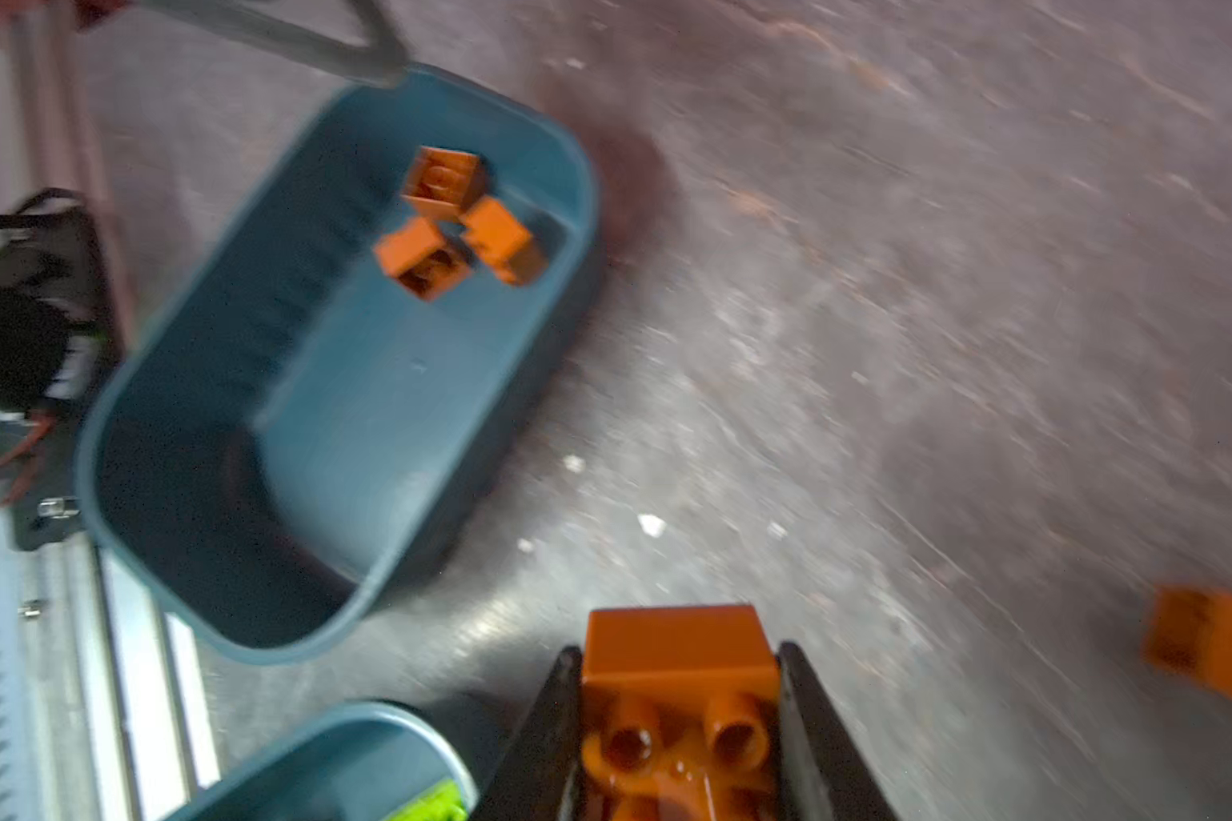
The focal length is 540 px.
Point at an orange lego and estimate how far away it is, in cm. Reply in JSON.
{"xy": [680, 670], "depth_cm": 8.3}
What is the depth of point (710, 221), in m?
0.299
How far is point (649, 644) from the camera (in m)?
0.089
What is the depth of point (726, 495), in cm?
25.9
